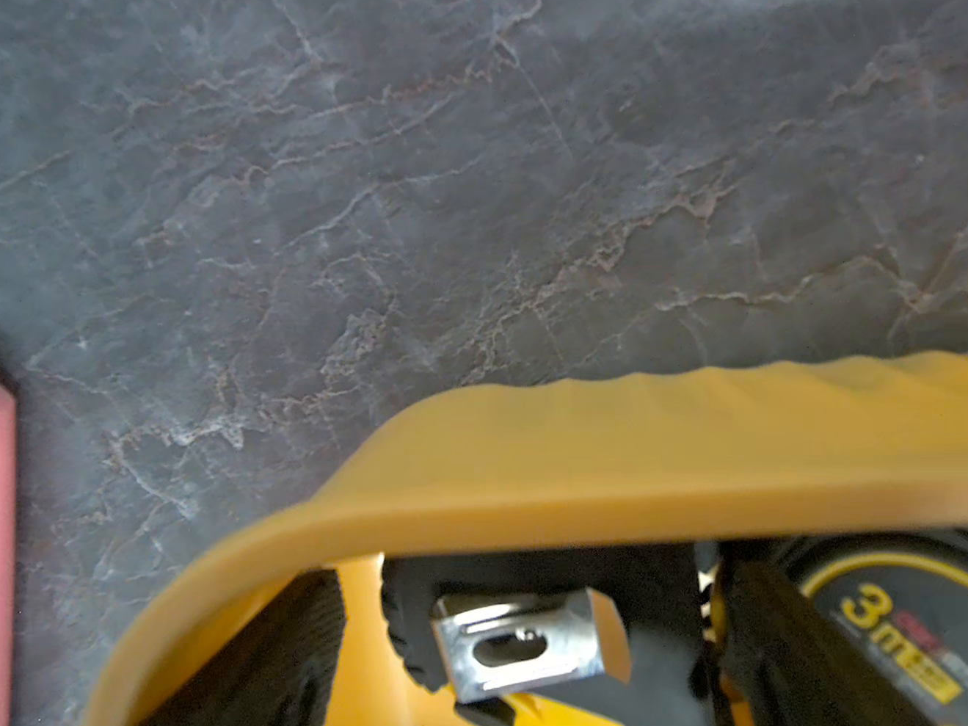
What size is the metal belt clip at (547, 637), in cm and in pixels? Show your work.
Real size ≈ 3.2 cm
Edge pixels: (441, 651), (624, 628)
Apparent size = √((624 - 441)² + (651 - 628)²) = 184 px
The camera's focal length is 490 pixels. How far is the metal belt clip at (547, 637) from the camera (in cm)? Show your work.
Distance = focal length · real size / apparent size = 490 · 3.2 / 184 = 8.5 cm
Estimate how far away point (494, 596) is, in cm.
8.6
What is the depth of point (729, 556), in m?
0.094
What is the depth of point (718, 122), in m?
0.103
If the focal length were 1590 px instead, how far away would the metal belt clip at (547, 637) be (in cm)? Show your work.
Distance = focal length · real size / apparent size = 1590 · 3.2 / 184 = 27.7 cm
